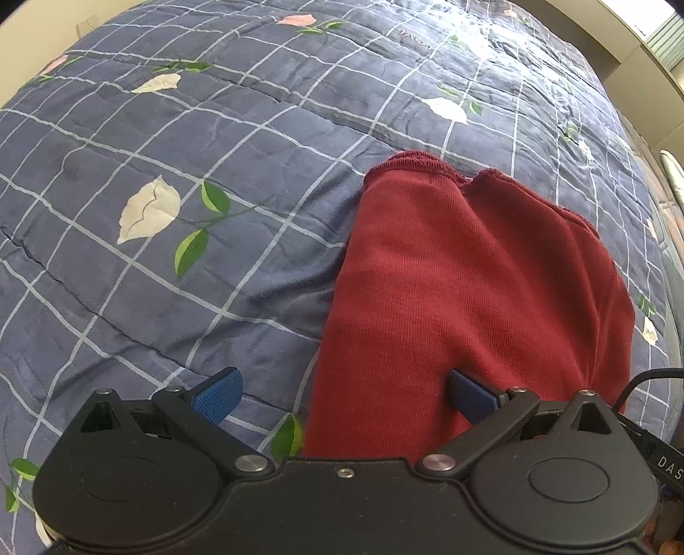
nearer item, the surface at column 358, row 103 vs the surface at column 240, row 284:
the surface at column 240, row 284
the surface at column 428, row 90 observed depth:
11.5 inches
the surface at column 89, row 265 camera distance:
6.1 inches
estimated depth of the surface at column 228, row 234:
7.3 inches
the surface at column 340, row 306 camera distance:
5.8 inches
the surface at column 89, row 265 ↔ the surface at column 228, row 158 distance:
4.8 inches
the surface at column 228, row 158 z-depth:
8.0 inches
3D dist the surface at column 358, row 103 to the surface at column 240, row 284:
7.9 inches
